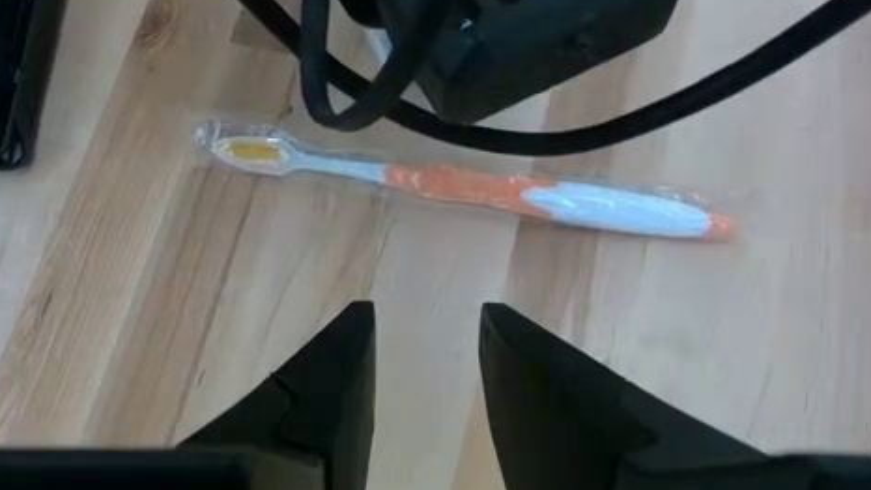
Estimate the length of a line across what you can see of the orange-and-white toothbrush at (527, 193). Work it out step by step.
Physical size ≈ 19.8 cm
Endpoints: (199, 139), (734, 228)
Apparent size = √((734 - 199)² + (228 - 139)²) = 542 px
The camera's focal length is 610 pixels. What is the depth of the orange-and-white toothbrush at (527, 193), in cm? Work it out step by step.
Distance = focal length · physical size / apparent size = 610 · 19.8 / 542 = 22.3 cm
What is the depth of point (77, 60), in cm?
26.0
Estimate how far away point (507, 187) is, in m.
0.211
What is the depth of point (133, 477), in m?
0.034
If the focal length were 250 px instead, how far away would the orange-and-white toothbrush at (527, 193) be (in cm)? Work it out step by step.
Distance = focal length · physical size / apparent size = 250 · 19.8 / 542 = 9.1 cm
